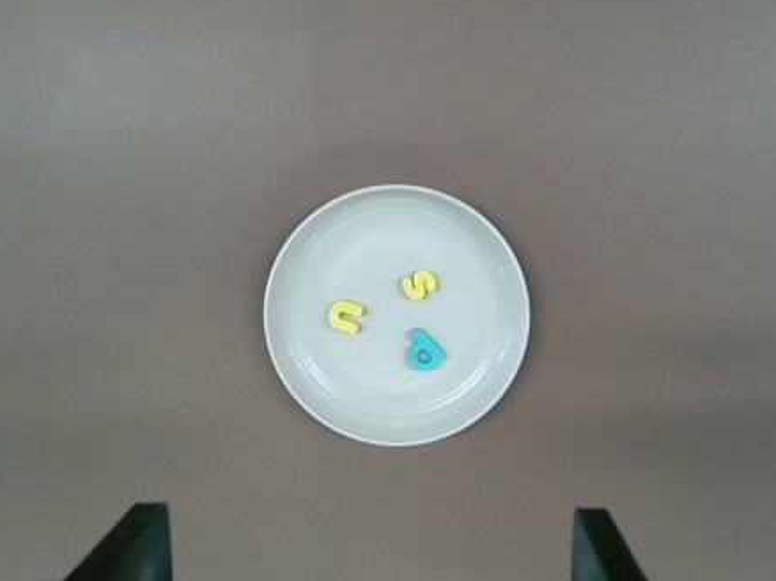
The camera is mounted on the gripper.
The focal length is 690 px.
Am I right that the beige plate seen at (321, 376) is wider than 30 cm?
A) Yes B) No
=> B
